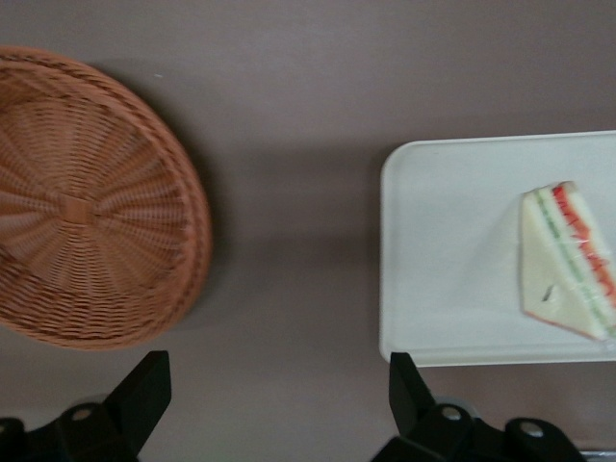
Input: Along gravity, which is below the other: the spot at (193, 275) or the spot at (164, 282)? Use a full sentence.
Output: The one that's lower is the spot at (164, 282).
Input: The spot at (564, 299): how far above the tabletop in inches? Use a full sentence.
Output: Relative to the tabletop, the height of the spot at (564, 299) is 0.8 inches.
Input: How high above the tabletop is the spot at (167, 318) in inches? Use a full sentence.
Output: Measured up from the tabletop, the spot at (167, 318) is at 2.3 inches.
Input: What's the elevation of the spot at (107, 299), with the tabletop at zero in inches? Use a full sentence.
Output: The spot at (107, 299) is 0.6 inches above the tabletop.
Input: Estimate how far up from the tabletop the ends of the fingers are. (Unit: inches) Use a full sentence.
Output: To bring its tips level with the tabletop, the hand must descend 9.5 inches.
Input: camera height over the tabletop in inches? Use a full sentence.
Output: The camera is 14.7 inches above the tabletop.
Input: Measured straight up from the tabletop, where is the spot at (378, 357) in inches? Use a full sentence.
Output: The spot at (378, 357) is 0.0 inches above the tabletop.
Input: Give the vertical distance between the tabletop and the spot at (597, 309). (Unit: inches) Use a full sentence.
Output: The spot at (597, 309) is 1.3 inches above the tabletop.
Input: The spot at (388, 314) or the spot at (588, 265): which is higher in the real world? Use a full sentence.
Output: Of the spot at (388, 314) and the spot at (588, 265), the spot at (588, 265) is higher.
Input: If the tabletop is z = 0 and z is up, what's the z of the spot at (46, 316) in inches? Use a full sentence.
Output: Measured up from the tabletop, the spot at (46, 316) is at 1.5 inches.
